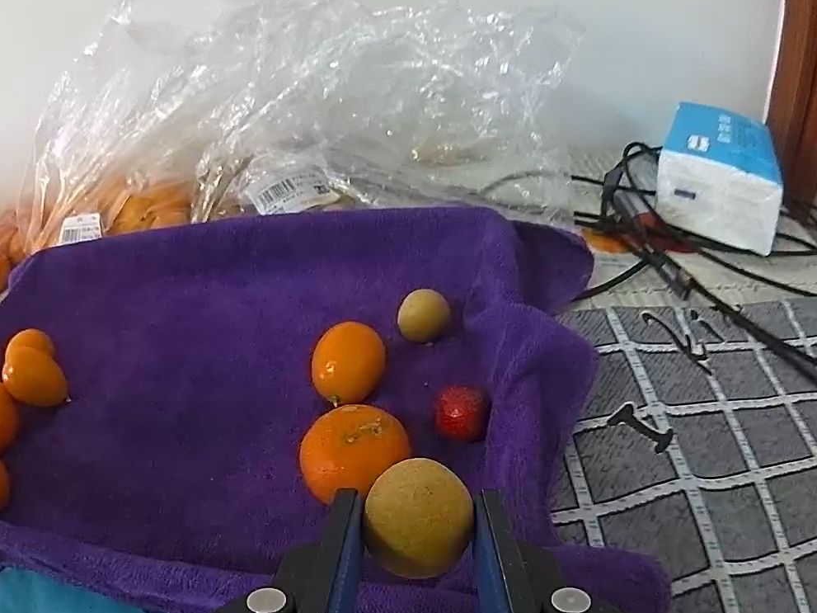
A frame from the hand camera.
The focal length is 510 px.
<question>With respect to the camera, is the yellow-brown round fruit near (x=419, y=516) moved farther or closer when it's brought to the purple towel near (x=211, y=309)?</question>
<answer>farther</answer>
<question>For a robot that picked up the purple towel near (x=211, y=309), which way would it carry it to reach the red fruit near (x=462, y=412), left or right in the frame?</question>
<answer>right</answer>
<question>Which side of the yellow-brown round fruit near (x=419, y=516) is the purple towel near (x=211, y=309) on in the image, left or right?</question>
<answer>left</answer>
